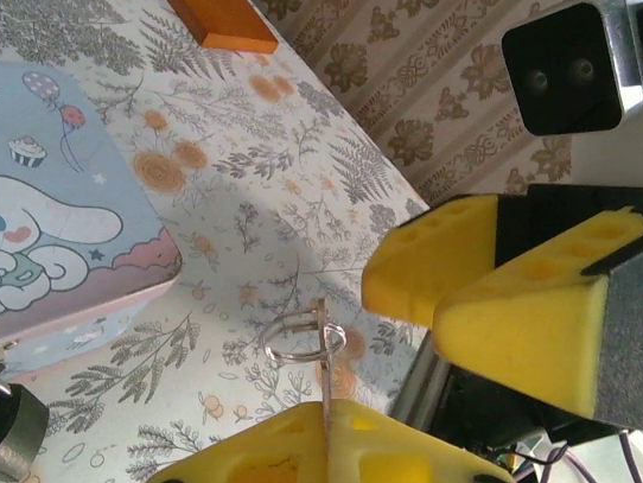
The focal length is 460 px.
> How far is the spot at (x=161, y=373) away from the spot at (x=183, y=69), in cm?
It's about 30.1 centimeters.
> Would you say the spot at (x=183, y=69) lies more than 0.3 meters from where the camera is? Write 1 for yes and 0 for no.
1
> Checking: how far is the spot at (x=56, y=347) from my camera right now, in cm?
It's roughly 20.1 centimeters from the lens.
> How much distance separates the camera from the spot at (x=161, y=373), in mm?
That's 260 millimeters.
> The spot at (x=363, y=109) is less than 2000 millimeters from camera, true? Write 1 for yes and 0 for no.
1
